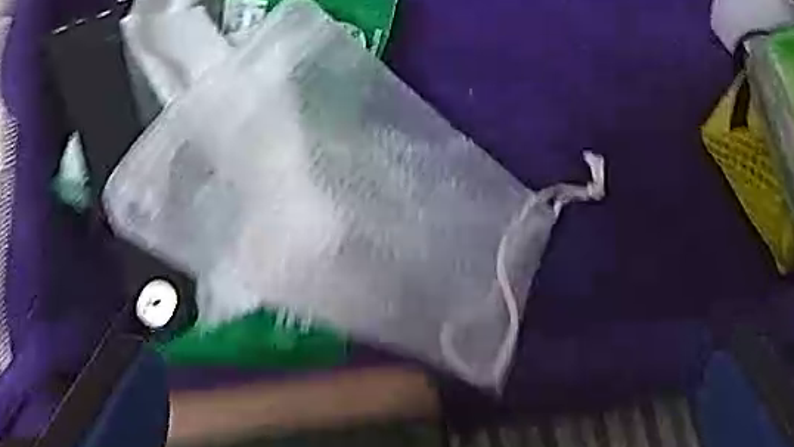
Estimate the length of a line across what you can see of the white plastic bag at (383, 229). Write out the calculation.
Actual size ≈ 10.7 cm
Edge pixels: (166, 109), (521, 305)
Size in pixels = √((521 - 166)² + (305 - 109)²) = 406 px
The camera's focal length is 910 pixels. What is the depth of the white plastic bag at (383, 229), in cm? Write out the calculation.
Distance from the camera = focal length · actual size / size in pixels = 910 · 10.7 / 406 = 24.0 cm
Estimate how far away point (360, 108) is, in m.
0.252
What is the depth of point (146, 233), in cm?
20.9
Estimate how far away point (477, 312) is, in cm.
22.7
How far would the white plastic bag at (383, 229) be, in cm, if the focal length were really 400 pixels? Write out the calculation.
Distance from the camera = focal length · actual size / size in pixels = 400 · 10.7 / 406 = 10.5 cm
